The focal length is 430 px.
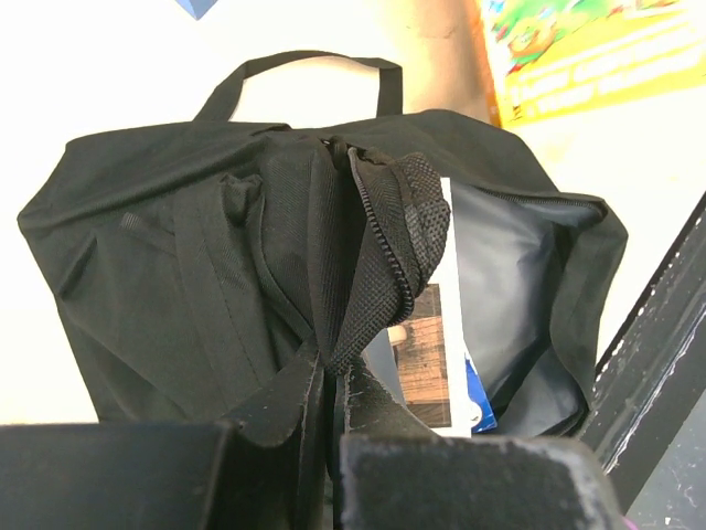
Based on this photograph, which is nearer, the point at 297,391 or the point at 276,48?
the point at 297,391

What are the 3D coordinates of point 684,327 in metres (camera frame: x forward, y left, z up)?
(0.443, -0.338, -0.061)

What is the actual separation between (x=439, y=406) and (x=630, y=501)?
327 mm

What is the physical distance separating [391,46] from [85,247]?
0.30m

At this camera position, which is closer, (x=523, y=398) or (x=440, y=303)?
(x=440, y=303)

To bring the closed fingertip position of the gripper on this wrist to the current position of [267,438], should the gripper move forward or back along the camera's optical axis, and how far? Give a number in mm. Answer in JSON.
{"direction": "back", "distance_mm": 85}

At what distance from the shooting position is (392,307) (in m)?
0.11

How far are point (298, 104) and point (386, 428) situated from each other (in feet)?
1.15

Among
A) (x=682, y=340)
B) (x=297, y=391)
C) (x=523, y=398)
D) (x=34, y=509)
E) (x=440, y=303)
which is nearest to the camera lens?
(x=34, y=509)

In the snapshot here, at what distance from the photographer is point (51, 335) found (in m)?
0.34

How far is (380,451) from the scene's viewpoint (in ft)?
0.11

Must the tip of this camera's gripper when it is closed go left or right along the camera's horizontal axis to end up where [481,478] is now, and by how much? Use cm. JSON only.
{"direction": "right", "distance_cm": 1.7}

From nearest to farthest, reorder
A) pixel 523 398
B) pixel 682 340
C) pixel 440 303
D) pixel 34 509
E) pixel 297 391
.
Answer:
pixel 34 509
pixel 297 391
pixel 440 303
pixel 523 398
pixel 682 340

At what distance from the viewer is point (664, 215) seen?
44.1 cm

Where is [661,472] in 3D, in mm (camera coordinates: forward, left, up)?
(443, -314, -212)

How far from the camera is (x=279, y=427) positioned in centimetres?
7.1

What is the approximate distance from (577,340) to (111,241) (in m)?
0.34

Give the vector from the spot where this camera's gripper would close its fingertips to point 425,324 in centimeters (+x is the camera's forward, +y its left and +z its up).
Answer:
(11.0, -4.7, -0.9)

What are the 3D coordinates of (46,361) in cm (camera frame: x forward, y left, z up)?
(34.4, 25.3, -7.5)

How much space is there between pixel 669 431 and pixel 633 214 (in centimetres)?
22.8

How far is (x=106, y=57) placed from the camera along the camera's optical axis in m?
0.34

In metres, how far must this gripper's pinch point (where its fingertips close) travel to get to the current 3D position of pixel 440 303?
0.12

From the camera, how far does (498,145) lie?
0.34 meters

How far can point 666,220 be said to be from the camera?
0.44m

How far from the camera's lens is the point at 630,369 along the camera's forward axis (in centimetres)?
43.7

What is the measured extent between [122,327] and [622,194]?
46.2cm

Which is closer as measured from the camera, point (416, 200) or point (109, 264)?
point (416, 200)
